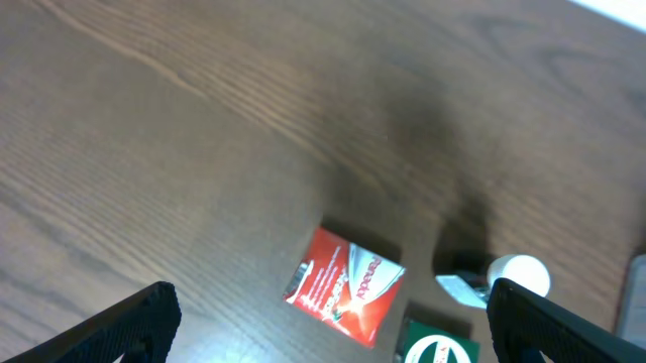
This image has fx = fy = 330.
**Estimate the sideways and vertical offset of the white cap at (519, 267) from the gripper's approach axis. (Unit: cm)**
right by 12.5 cm and down by 6.8 cm

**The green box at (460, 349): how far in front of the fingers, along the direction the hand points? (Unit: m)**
0.111 m

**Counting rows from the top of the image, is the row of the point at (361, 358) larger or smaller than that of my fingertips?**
larger

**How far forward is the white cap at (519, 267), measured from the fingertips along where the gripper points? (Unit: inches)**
3.6 in

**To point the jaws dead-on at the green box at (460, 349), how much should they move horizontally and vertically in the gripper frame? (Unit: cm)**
right by 11.4 cm and down by 17.2 cm

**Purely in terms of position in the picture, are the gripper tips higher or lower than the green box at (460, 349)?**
higher

